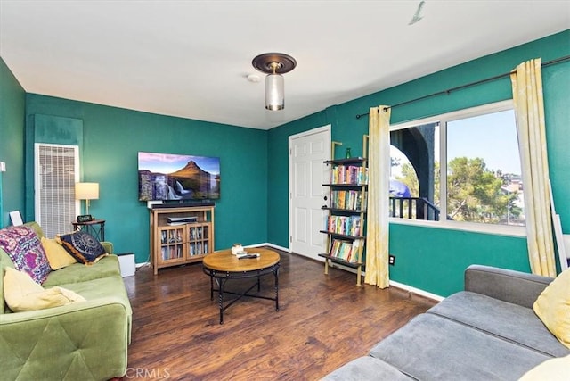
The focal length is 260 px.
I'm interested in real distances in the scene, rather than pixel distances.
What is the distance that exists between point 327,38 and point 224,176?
3.28 metres

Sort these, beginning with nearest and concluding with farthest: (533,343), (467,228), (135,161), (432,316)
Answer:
(533,343) → (432,316) → (467,228) → (135,161)

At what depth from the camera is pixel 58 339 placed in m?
1.37

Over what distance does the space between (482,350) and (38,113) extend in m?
4.92

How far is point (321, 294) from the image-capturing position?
115 inches

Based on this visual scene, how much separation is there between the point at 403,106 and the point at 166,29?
8.30 ft

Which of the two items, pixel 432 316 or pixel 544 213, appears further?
pixel 544 213

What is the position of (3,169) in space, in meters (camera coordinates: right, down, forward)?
(-2.57, -0.19, 2.41)

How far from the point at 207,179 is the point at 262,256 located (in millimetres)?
2321

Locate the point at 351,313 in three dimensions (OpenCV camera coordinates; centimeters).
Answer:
(63, 116, 249)

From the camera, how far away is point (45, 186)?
338 centimetres

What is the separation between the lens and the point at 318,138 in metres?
4.28

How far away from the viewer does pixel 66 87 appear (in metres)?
3.16

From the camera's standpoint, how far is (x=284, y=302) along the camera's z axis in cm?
275

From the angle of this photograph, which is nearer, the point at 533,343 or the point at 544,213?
the point at 533,343

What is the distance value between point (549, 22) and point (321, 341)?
2913 millimetres

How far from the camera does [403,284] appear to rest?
3.08 metres

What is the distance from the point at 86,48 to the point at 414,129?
3.35 meters

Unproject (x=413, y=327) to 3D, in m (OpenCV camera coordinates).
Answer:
(0.69, 0.73, 1.41)

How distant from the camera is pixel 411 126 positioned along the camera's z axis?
3.07 metres

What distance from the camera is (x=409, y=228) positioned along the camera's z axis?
120 inches

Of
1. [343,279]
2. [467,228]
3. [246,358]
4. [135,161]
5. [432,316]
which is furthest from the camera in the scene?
[135,161]
